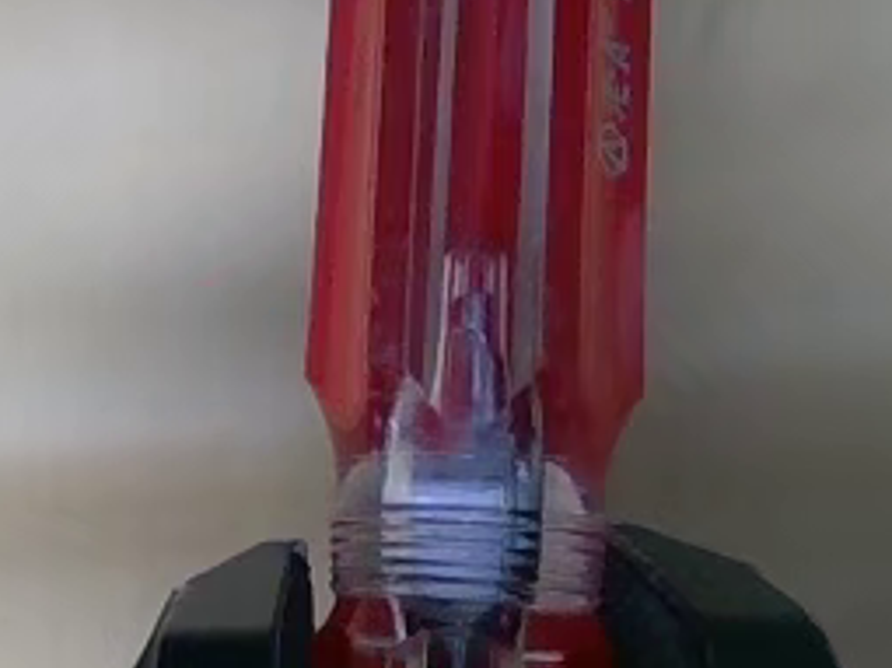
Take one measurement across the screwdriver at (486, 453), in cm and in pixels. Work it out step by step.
Physical size ~ 1.9 cm
Opposite edges: (337, 449), (610, 457)
Apparent size = sqrt((610 - 337)**2 + (457 - 449)**2) = 273 px
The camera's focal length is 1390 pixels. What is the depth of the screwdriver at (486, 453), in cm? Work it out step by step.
Distance = focal length * physical size / apparent size = 1390 * 1.9 / 273 = 9.7 cm
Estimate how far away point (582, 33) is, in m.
0.097
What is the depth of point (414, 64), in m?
0.098
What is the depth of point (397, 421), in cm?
9.6
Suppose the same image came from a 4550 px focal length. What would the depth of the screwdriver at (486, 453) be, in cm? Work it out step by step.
Distance = focal length * physical size / apparent size = 4550 * 1.9 / 273 = 31.7 cm
